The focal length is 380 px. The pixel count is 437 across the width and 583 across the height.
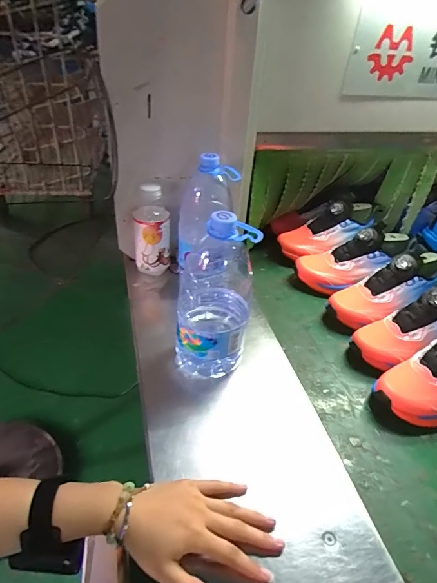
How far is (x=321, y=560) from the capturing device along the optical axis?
399 millimetres

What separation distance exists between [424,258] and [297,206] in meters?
0.294

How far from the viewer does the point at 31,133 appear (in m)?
2.169

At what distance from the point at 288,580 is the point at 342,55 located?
30.12 inches

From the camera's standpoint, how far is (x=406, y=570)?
420 mm

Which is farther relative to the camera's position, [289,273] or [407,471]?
[289,273]

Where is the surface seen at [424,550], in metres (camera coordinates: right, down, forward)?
(0.235, 0.295, 0.436)

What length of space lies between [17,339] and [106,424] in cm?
62.7

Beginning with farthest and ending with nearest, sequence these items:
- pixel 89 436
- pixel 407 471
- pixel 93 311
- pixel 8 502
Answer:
pixel 93 311
pixel 89 436
pixel 407 471
pixel 8 502

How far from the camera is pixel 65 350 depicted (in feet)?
5.372

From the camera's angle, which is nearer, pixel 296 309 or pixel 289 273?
pixel 296 309

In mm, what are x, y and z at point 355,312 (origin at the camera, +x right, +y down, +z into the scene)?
(258, 39, 720)

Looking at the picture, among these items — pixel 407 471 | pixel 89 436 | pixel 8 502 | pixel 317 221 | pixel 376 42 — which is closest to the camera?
pixel 8 502

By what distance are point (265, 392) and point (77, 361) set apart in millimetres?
1292

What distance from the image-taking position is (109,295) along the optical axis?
5.216 ft

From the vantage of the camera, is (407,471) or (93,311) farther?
(93,311)

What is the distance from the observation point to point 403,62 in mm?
697

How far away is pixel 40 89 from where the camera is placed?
1857 millimetres

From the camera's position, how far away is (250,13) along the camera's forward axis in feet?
1.837

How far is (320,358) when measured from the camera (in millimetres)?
669

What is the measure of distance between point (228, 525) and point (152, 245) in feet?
1.564

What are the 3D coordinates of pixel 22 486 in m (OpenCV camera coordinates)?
(-0.198, 0.198, 0.387)

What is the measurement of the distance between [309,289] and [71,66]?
1908 millimetres
